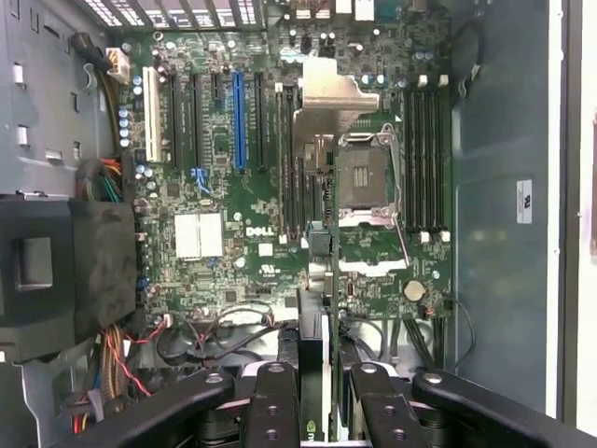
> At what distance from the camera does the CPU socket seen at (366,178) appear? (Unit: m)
0.358 m
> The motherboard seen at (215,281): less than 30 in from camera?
yes
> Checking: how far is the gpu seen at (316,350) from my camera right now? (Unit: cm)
13.2 cm
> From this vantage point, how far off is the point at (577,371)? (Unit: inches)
8.7 in
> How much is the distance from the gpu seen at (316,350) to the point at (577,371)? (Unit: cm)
19.0 cm
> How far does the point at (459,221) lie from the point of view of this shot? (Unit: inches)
13.9 in
